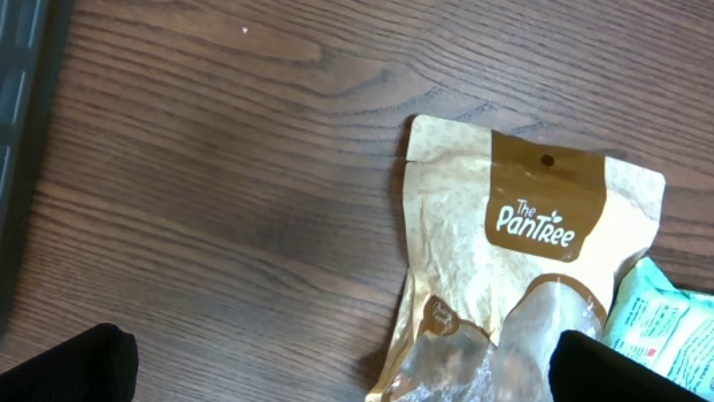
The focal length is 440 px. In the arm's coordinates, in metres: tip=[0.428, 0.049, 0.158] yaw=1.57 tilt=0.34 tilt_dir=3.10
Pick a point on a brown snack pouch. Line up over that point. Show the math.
Brown snack pouch: pixel (512, 288)
Spot straight below the gripper: (333, 221)
Error right in the image ≈ 0.094 m
Error up in the image ≈ -0.028 m
Image right, in the arm's axes = (cos(yaw), sin(yaw)) = (cos(1.57), sin(1.57)) = (0.001, 1.000)
Image up, in the arm's axes = (-sin(yaw), cos(yaw)) = (-1.000, 0.001)
Move = error right × image right + error up × image up = 0.094 × (0.001, 1.000) + (-0.028) × (-1.000, 0.001) = (0.028, 0.094) m
New position = tip + move = (0.428, 0.049) + (0.028, 0.094) = (0.456, 0.143) m
Distance to move = √(0.028² + 0.094²) = 0.098 m
Lined up already (within 0.02 m)? 0.098 ≥ 0.02, so no
